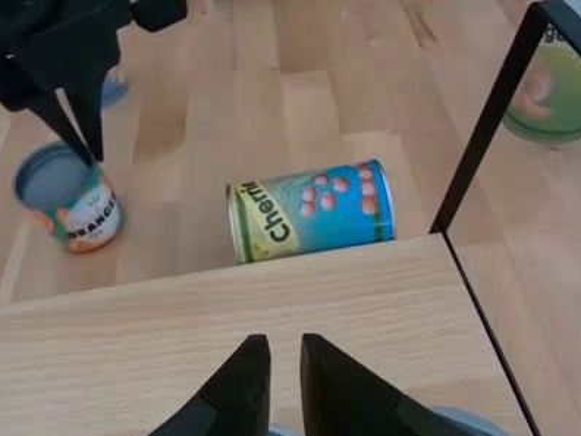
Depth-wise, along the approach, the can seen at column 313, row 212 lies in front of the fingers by 18.6 centimetres.
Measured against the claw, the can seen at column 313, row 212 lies right.
